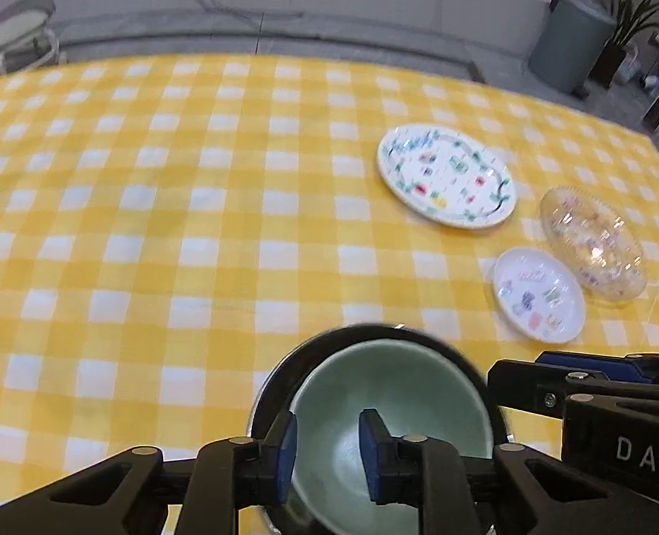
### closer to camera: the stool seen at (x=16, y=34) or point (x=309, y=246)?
Point (x=309, y=246).

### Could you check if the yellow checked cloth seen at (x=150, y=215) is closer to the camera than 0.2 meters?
Nope.

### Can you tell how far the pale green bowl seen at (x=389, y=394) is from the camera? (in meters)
Approx. 0.203 meters.

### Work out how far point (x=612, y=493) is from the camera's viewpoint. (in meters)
Approx. 0.064 meters.

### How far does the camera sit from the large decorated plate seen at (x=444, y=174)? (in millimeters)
Approx. 426 millimeters.

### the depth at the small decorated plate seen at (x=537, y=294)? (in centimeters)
Approx. 36.2 centimeters.

